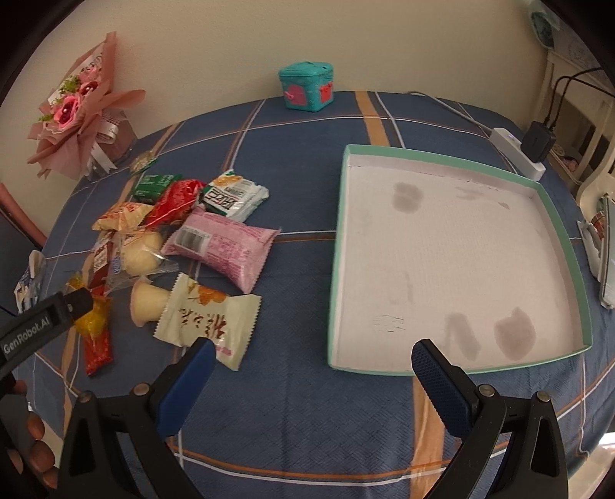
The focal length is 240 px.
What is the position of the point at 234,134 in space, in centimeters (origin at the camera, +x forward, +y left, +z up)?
(33.6, 13.0, 22.9)

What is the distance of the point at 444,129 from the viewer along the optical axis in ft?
0.976

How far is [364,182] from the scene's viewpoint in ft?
0.810

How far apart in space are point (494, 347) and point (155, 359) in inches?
12.11

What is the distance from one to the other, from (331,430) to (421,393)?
73mm

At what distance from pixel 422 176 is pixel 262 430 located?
0.304m

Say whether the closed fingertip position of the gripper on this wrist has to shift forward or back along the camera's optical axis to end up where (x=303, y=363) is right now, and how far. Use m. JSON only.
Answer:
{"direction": "forward", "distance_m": 0.039}

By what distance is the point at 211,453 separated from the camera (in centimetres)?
13.4

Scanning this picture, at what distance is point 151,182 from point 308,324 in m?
0.301

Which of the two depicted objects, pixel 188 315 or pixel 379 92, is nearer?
pixel 188 315

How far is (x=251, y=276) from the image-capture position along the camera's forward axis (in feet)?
0.644

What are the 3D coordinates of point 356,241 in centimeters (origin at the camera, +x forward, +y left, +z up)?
(21.2, -4.0, 2.6)

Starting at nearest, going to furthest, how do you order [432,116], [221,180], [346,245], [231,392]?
[231,392] → [346,245] → [221,180] → [432,116]

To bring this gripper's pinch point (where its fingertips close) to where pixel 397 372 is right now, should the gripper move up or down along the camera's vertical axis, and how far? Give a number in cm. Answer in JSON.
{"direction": "down", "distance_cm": 3.9}

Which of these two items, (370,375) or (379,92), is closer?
(370,375)

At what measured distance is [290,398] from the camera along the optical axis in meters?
0.157

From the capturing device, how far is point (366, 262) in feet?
0.659

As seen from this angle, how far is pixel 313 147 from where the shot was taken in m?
0.287

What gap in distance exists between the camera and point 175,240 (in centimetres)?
19.4

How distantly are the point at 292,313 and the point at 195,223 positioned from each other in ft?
0.391

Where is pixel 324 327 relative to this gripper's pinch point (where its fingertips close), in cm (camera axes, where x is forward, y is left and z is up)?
(5.1, -0.9, -0.8)

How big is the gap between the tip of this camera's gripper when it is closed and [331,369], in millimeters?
53

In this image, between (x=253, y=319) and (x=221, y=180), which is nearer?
(x=253, y=319)

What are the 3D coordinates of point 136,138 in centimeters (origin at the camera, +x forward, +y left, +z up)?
(43.9, 48.2, 36.1)

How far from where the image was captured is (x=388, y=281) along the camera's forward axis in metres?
0.191

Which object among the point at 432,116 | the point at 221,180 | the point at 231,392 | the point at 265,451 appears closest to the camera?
the point at 265,451

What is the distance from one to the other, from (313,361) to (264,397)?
0.047 m
